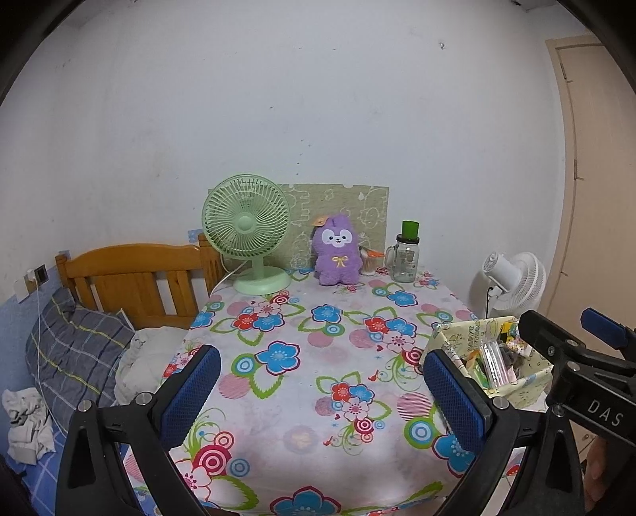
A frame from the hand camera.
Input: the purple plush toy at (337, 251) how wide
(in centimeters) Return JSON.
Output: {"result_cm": 13.2}
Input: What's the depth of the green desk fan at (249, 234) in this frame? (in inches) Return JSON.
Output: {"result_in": 21.6}
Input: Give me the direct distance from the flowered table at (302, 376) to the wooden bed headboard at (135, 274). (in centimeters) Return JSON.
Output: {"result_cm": 78.6}
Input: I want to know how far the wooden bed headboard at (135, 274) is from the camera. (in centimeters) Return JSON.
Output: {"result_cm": 74.2}
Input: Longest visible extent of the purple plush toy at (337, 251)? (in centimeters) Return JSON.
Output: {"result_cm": 21.9}
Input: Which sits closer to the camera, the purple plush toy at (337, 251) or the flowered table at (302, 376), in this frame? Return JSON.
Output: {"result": "flowered table"}
